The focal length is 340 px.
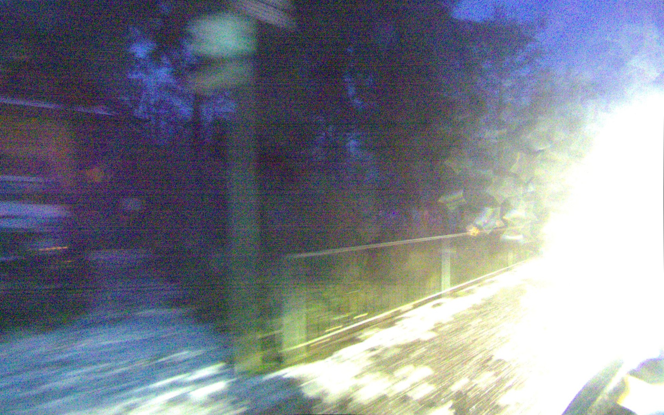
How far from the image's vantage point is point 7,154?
9.20m

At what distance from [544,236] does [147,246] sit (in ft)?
34.3

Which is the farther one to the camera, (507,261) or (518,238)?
(518,238)

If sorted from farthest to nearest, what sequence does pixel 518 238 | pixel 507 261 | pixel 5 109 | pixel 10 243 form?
pixel 5 109 → pixel 518 238 → pixel 507 261 → pixel 10 243

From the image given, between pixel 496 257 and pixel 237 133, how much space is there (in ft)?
20.3

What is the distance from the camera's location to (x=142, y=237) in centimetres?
865

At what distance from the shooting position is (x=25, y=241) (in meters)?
3.57

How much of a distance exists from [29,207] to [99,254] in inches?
148

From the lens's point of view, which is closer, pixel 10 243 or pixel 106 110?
pixel 10 243

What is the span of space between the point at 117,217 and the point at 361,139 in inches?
262

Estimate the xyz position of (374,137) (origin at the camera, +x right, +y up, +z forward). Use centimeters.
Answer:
(70, 94, 507)

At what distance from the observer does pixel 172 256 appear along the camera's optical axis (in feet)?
14.6

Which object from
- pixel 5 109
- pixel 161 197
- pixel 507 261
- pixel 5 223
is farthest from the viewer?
pixel 161 197

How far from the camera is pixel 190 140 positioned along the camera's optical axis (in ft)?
45.4

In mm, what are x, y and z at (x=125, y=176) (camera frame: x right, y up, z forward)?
(-5816, 759, 9869)

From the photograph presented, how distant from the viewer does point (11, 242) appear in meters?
3.42

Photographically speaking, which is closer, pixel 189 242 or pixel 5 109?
pixel 189 242

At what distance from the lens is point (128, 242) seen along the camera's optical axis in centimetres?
846

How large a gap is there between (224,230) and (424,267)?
19543mm

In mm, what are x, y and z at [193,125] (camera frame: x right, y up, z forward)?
(-4526, 2540, 11578)

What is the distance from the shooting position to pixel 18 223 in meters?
3.75

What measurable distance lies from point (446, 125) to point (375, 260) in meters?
4.56

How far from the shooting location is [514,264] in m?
7.49
